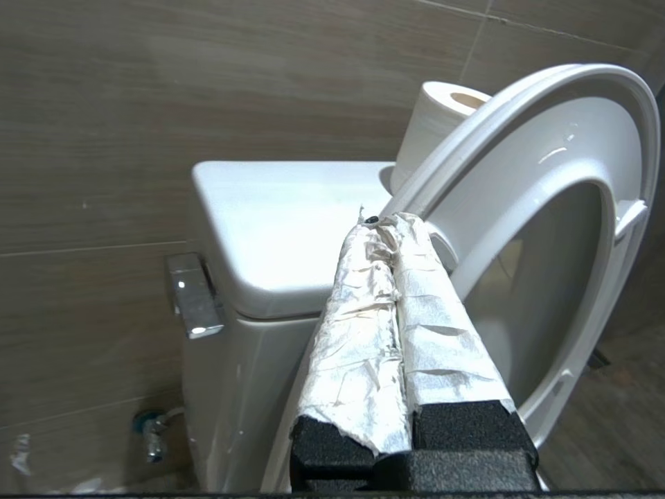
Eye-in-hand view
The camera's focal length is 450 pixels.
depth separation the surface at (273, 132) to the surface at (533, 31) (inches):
3.6
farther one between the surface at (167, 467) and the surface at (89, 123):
surface at (167, 467)
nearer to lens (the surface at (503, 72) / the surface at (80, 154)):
surface at (80, 154)
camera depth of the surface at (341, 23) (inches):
19.4
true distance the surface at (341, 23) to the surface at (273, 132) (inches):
5.5
